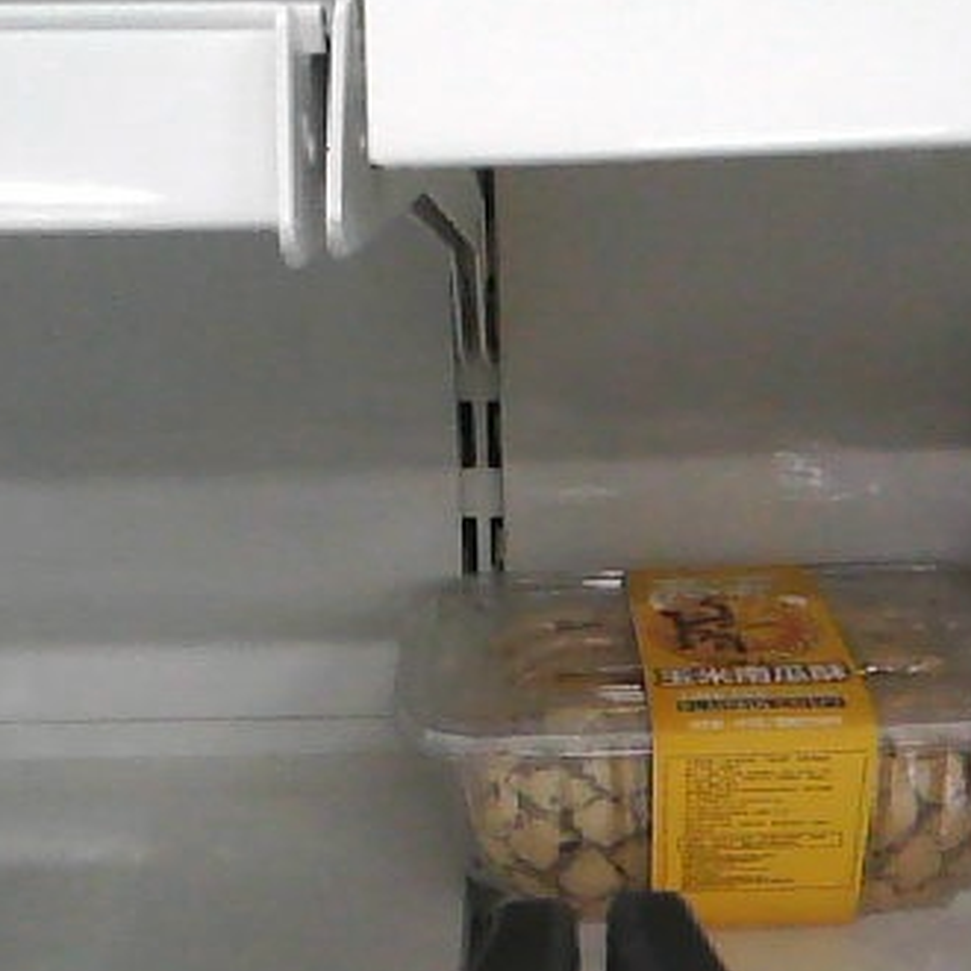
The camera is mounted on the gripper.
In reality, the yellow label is 2.8 inches wide.
